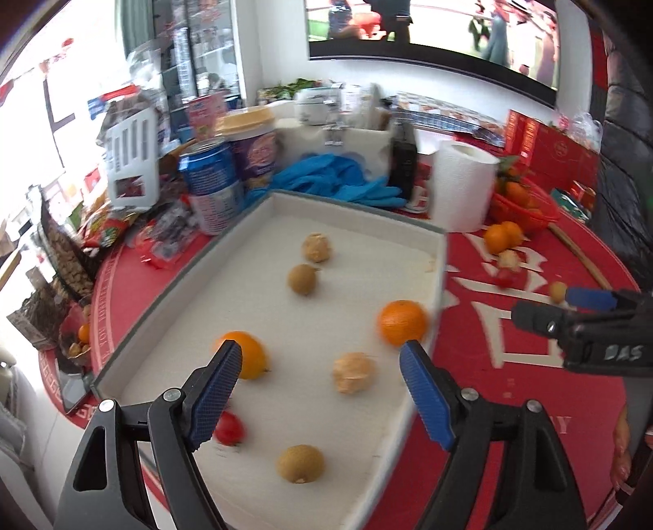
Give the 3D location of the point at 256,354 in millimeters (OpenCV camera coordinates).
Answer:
(-42, 50, 156)

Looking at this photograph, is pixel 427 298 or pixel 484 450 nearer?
pixel 484 450

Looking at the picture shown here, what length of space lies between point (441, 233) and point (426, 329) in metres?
0.11

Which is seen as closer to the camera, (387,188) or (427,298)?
(427,298)

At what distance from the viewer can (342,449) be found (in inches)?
5.18

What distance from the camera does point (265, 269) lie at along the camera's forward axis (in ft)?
0.80

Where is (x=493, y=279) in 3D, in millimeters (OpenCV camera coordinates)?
(180, 1, 215)

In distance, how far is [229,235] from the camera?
24.3cm

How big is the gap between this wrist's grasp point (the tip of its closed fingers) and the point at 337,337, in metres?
0.06

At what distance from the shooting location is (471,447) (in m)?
0.05

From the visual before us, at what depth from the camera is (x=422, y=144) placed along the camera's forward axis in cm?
133.8

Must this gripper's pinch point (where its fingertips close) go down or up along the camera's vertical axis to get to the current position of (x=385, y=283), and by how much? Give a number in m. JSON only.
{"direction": "up", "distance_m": 0.030}

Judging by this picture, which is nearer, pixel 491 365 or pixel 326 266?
pixel 491 365

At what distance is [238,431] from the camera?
12.8cm

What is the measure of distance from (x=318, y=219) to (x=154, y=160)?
0.706 ft

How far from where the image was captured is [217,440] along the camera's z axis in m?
0.12

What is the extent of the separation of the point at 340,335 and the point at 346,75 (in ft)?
6.37

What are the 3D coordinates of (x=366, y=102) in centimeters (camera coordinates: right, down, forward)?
(5.8, -22.2, 25.6)

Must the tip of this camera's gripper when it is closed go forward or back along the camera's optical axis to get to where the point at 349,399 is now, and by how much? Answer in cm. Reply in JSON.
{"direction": "forward", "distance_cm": 2.4}

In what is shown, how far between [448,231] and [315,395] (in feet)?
0.81

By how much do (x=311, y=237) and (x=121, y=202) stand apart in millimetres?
303

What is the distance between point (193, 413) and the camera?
6.3cm

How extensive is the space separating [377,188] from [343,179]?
45mm

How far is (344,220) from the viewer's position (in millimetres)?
272

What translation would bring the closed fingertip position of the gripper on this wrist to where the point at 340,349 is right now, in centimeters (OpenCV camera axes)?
(1.5, 1.8, 5.1)

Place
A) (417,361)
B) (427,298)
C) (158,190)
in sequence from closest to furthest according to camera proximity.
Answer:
(417,361) < (427,298) < (158,190)

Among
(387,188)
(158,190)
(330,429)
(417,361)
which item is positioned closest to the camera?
(417,361)
